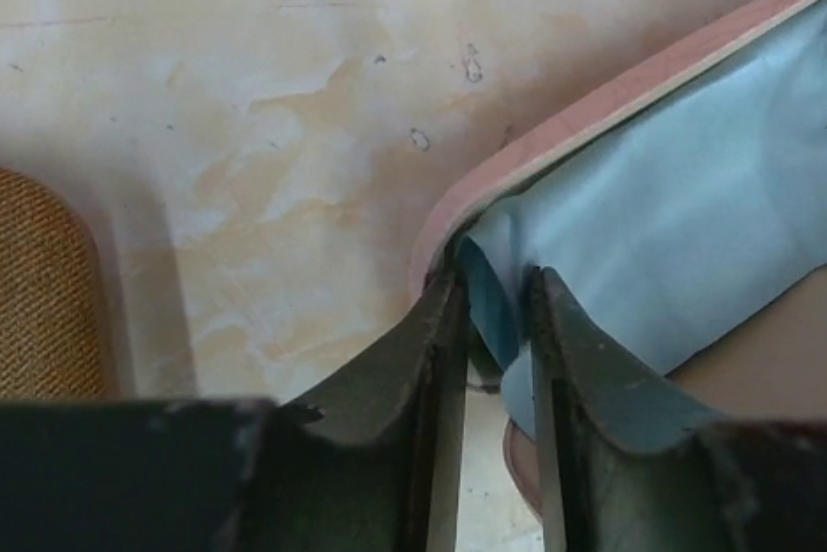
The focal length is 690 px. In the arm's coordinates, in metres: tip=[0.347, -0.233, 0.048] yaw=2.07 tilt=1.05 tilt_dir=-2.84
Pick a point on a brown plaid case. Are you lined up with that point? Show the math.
Brown plaid case: pixel (2, 284)
Going straight down, the gripper lands at: (500, 285)
Offset right in the picture ≈ -0.092 m
Offset up in the picture ≈ 0.000 m
Picture right, in the arm's axes = (cos(yaw), sin(yaw)) = (cos(2.07), sin(2.07)) = (-0.479, 0.878)
Picture up, in the arm's axes = (-sin(yaw), cos(yaw)) = (-0.878, -0.479)
Move = offset right × picture right + offset up × picture up = -0.092 × (-0.479, 0.878) + 0.000 × (-0.878, -0.479) = (0.044, -0.081) m
New position = tip + move = (0.347, -0.233) + (0.044, -0.081) = (0.391, -0.314) m
Length of the move = √(0.044² + (-0.081)²) = 0.092 m
Lined up (within 0.02 m)? 0.092 ≥ 0.02, so no
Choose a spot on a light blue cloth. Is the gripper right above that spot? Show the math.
Light blue cloth: pixel (716, 198)
Going straight down, the gripper lands at: (500, 285)
Offset right in the picture ≈ 0.068 m
Offset up in the picture ≈ 0.024 m
Picture right, in the arm's axes = (cos(yaw), sin(yaw)) = (cos(2.07), sin(2.07)) = (-0.479, 0.878)
Picture up, in the arm's axes = (-sin(yaw), cos(yaw)) = (-0.878, -0.479)
Move = offset right × picture right + offset up × picture up = 0.068 × (-0.479, 0.878) + 0.024 × (-0.878, -0.479) = (-0.054, 0.048) m
New position = tip + move = (0.347, -0.233) + (-0.054, 0.048) = (0.293, -0.185) m
Length of the move = √((-0.054)² + 0.048²) = 0.072 m
Lined up (within 0.02 m)? 0.072 ≥ 0.02, so no
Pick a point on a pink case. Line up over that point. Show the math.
Pink case: pixel (628, 90)
Going straight down, the gripper lands at: (500, 285)
Offset right in the picture ≈ 0.032 m
Offset up in the picture ≈ 0.046 m
Picture right, in the arm's axes = (cos(yaw), sin(yaw)) = (cos(2.07), sin(2.07)) = (-0.479, 0.878)
Picture up, in the arm's axes = (-sin(yaw), cos(yaw)) = (-0.878, -0.479)
Move = offset right × picture right + offset up × picture up = 0.032 × (-0.479, 0.878) + 0.046 × (-0.878, -0.479) = (-0.056, 0.006) m
New position = tip + move = (0.347, -0.233) + (-0.056, 0.006) = (0.291, -0.227) m
Length of the move = √((-0.056)² + 0.006²) = 0.056 m
Lined up to begin with (within 0.02 m)? 0.056 ≥ 0.02, so no
